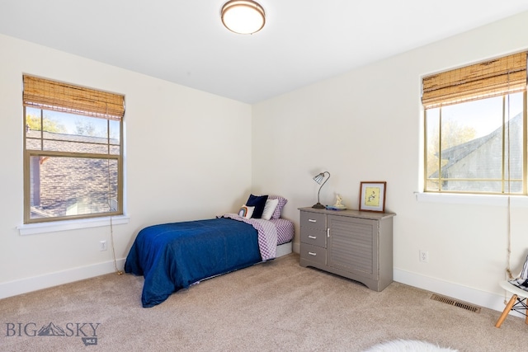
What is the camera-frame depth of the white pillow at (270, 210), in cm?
385.0
